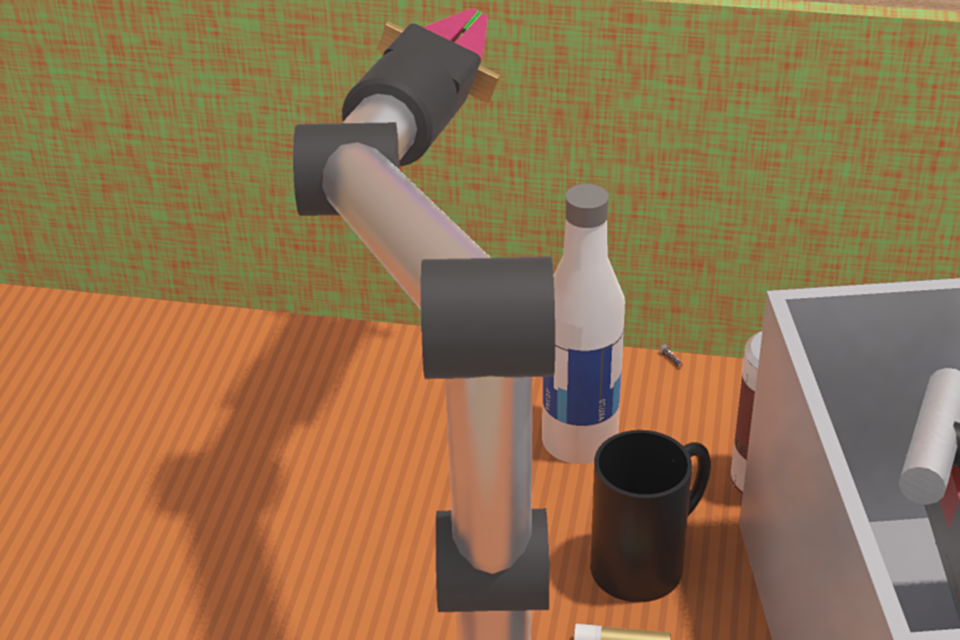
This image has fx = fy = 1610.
Operator: How far apart are the bottle at x=584, y=335 and the mug at x=643, y=524 in real space, point to point? I need it in cm. Return JSON.
Robot: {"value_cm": 15.4}
Operator: Give the depth of the mug at x=643, y=524 relative to the camera. I need it in cm. Return JSON.
Robot: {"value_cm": 108.8}
Operator: Which sits in front relative to the camera, the bottle at x=584, y=335 or the spot at x=688, y=275? Return JSON.
Robot: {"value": "bottle at x=584, y=335"}
Operator: Determine the distance from the spot at x=790, y=397 to the spot at x=467, y=469. I need it in cm. Return JSON.
Robot: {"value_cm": 25.9}
Operator: Estimate the distance from the camera to the spot at x=467, y=469. I need it in cm. Return JSON.
Robot: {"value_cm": 85.2}
